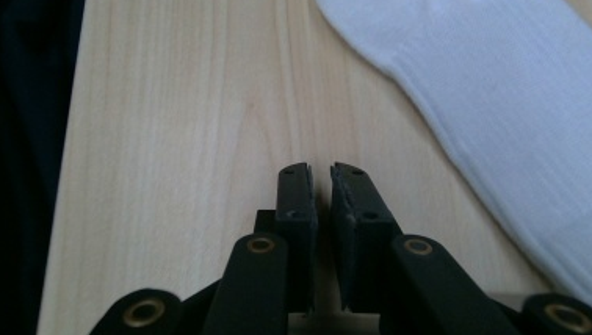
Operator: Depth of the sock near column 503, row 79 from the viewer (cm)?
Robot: 10.3 centimetres
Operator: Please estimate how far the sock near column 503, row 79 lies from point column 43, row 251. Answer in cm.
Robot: 20.2 centimetres
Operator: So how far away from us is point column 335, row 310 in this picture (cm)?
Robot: 8.6 centimetres
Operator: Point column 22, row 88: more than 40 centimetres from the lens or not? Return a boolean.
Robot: false
